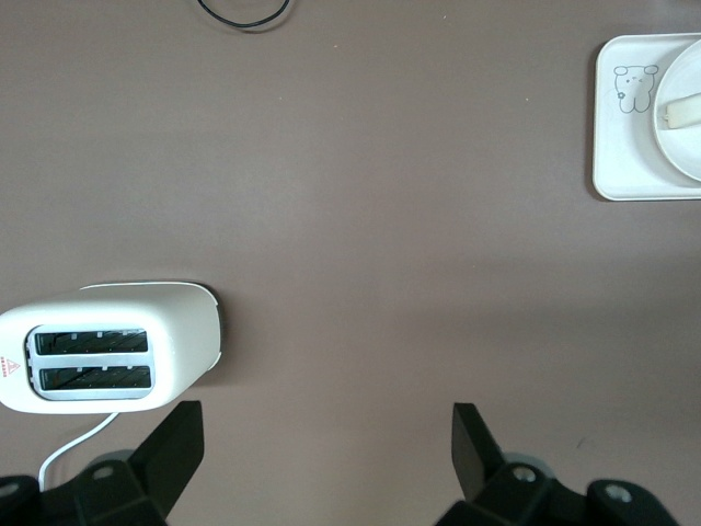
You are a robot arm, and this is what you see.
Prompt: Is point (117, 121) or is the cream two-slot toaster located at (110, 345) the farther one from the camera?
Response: Point (117, 121)

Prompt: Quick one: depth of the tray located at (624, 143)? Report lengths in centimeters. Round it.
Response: Roughly 59 centimeters

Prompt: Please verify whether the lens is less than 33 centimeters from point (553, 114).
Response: No

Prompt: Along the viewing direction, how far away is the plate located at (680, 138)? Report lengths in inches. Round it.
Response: Roughly 23 inches

